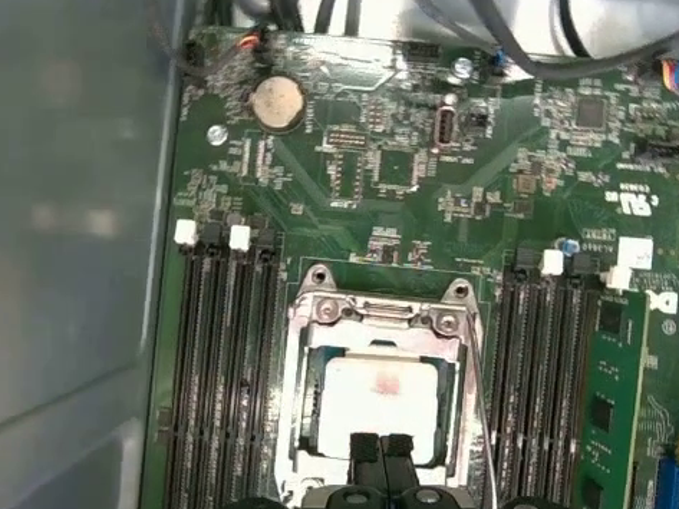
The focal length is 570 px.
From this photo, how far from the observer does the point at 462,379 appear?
222 millimetres

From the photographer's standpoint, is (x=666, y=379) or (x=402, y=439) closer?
(x=402, y=439)

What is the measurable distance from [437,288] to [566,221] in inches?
2.24

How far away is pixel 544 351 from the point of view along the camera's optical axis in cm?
21.8

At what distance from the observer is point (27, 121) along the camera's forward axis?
0.448 ft

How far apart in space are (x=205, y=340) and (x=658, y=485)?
18.5 centimetres

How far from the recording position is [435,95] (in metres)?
0.22

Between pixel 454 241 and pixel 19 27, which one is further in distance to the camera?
pixel 454 241

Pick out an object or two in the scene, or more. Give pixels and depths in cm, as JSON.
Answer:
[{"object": "cpu cover", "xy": [385, 316], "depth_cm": 21.9}, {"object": "case wall", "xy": [25, 175], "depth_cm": 13.8}]

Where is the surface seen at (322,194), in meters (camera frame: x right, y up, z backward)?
(-0.007, 0.024, -0.225)

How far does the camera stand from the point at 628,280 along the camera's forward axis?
19.9 cm

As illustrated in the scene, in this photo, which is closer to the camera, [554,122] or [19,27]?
[19,27]

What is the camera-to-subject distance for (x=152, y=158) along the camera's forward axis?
214 millimetres

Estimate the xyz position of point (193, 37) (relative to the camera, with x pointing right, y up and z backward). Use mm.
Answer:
(-58, 86, -224)

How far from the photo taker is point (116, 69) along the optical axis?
178 millimetres

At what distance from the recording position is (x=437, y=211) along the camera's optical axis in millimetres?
223

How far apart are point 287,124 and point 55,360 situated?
116mm

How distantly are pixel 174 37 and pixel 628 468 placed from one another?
22.5 centimetres
